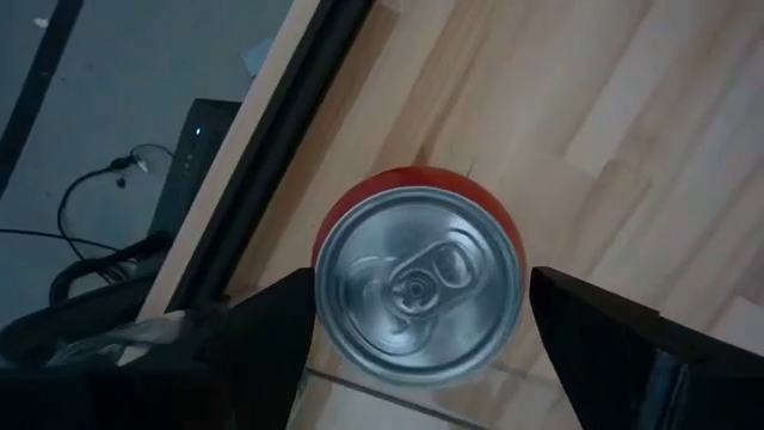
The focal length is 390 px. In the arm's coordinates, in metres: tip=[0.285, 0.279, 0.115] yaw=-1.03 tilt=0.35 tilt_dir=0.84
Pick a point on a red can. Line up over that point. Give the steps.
Red can: at (417, 277)
Spot straight below the gripper: (420, 286)
Error right in the picture ≈ -0.002 m
Error up in the picture ≈ 0.003 m
Picture right, in the arm's axes = (cos(yaw), sin(yaw)) = (cos(-1.03), sin(-1.03)) = (0.515, -0.857)
Picture up, in the arm's axes = (-sin(yaw), cos(yaw)) = (0.857, 0.515)
Move = error right * picture right + error up * picture up = -0.002 * (0.515, -0.857) + 0.003 * (0.857, 0.515) = (0.002, 0.003) m
Target = tip + move = (0.285, 0.279) + (0.002, 0.003) = (0.287, 0.282) m
Length of the move = sqrt(0.002^2 + 0.003^2) = 0.004 m
Lined up before moving (within 0.02 m)? 0.004 < 0.02, so yes
